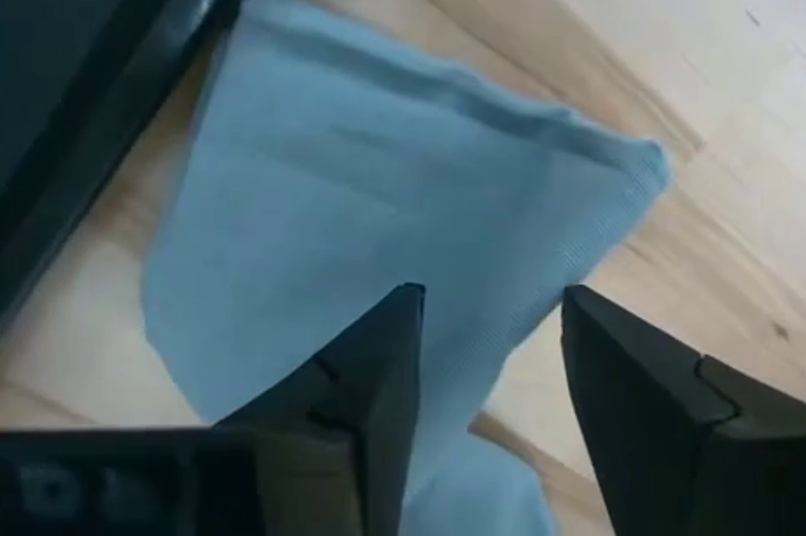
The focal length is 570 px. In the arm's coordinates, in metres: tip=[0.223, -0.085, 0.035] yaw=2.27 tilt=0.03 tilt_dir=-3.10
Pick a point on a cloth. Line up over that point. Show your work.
Cloth: at (380, 177)
Where the gripper would land: (493, 257)
Offset right in the image ≈ -0.027 m
Offset up in the image ≈ 0.020 m
Image right, in the arm's axes = (cos(yaw), sin(yaw)) = (cos(2.27), sin(2.27)) = (-0.644, 0.765)
Image up, in the arm's axes = (-sin(yaw), cos(yaw)) = (-0.765, -0.644)
Move = offset right × image right + offset up × image up = -0.027 × (-0.644, 0.765) + 0.020 × (-0.765, -0.644) = (0.002, -0.034) m
Goal = tip + move = (0.223, -0.085) + (0.002, -0.034) = (0.225, -0.119) m
Length of the move = √(0.002² + (-0.034)²) = 0.034 m
Lined up to begin with (within 0.02 m)? 0.034 ≥ 0.02, so no
